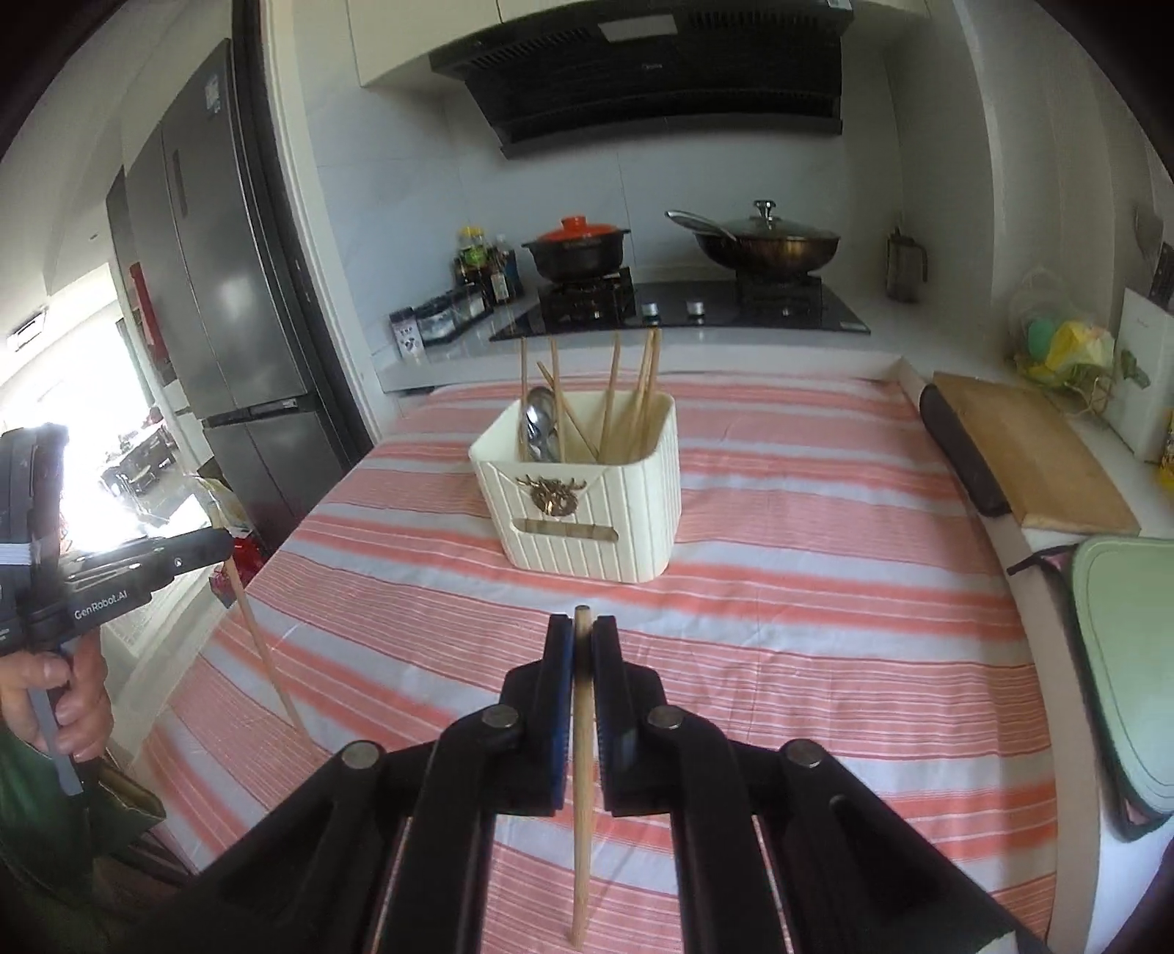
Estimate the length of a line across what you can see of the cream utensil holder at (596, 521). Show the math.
Physical span ~ 14.9 cm
Opposite edges: (572, 427), (581, 577)
Apparent span = sqrt((581 - 572)**2 + (577 - 427)**2) = 150 px
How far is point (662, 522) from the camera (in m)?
0.369
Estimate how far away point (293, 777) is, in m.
0.272
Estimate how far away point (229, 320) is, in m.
0.848
